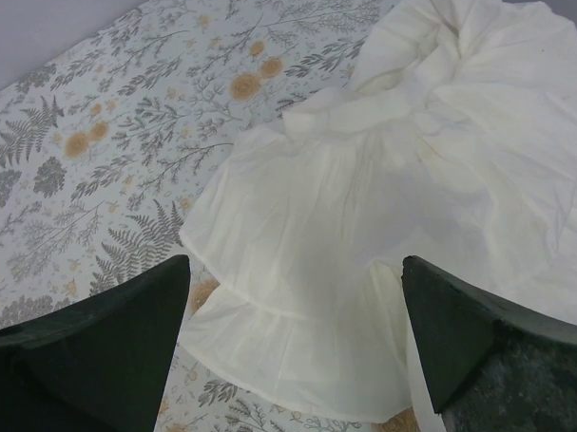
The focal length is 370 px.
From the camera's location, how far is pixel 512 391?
0.235 feet

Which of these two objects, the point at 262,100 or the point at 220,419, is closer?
the point at 220,419

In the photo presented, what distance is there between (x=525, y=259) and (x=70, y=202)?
0.530m

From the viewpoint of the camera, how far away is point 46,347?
6.6 cm

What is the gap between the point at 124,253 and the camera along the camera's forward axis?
458 mm

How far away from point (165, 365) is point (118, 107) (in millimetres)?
491

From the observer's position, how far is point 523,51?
312 mm

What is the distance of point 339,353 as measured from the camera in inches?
13.10

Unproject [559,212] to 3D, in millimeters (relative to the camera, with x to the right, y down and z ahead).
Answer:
(215, -3, 287)

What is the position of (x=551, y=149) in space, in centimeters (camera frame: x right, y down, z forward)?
(21.9, -5.5, 30.2)

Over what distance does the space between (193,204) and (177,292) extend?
0.322 metres

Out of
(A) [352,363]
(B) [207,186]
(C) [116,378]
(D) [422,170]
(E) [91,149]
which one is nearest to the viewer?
(C) [116,378]

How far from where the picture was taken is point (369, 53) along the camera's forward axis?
1.289 feet

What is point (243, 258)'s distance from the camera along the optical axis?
37.3 cm

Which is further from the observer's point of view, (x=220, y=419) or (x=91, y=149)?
(x=91, y=149)

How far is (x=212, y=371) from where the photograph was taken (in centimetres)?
38.6

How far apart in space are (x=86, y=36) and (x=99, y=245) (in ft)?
1.146

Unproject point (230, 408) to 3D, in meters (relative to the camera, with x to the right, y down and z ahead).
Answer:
(-0.058, 0.193, 0.370)

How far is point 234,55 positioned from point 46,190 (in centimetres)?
32.4

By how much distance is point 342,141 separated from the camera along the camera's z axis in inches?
13.38

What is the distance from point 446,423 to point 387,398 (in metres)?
0.235

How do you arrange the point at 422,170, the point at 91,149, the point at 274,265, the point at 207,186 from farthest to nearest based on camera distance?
1. the point at 91,149
2. the point at 207,186
3. the point at 274,265
4. the point at 422,170

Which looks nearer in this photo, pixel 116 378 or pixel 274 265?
pixel 116 378
